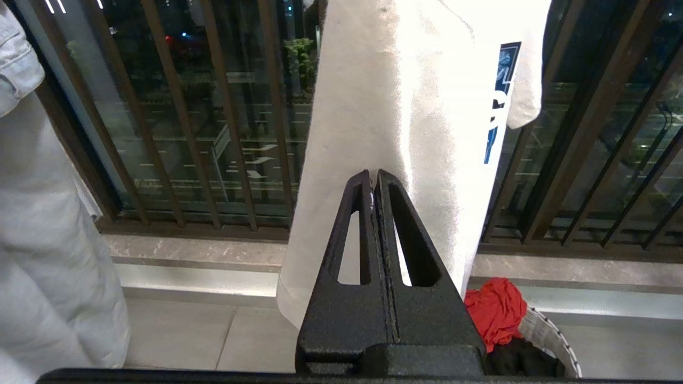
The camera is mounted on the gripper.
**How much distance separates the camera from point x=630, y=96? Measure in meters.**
about 0.840 m

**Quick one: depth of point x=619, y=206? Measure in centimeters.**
about 105.8 cm

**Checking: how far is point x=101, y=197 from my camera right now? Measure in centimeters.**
about 120.9 cm

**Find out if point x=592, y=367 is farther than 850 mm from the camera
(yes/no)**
yes

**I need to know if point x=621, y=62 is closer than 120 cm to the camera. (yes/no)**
yes

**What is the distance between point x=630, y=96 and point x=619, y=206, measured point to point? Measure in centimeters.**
about 38.4 cm

